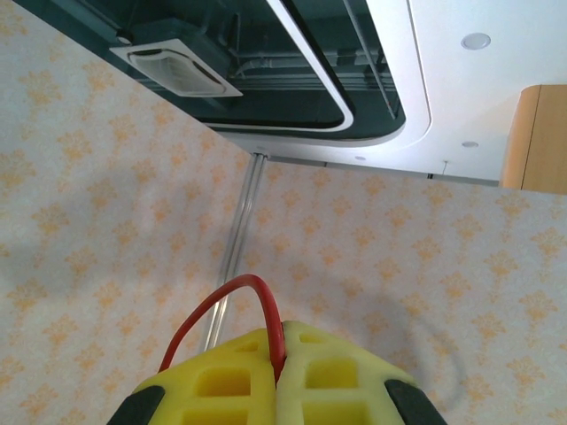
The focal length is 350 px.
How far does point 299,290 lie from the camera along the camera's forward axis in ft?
2.903

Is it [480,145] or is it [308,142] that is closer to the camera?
[480,145]

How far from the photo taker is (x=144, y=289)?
0.745 m

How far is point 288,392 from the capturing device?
6.2 cm

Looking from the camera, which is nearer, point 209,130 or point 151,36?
point 209,130

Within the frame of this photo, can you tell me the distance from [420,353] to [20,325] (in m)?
0.742

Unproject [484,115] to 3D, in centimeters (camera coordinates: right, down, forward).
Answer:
(153.4, -73.2, 258.7)

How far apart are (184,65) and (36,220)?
2983 mm

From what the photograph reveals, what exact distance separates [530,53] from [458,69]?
0.366 meters

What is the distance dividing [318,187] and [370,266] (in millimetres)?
242

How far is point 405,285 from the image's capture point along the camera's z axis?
771 mm

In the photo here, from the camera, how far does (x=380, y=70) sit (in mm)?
2682

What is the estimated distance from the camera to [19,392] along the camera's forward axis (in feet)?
1.839

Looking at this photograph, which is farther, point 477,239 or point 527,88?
point 527,88

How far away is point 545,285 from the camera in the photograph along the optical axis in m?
0.656

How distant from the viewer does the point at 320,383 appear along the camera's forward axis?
0.072 m

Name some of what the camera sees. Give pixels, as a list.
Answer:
- cable (228, 287)

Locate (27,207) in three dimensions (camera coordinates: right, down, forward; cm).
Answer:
(-38.2, -0.9, 52.4)
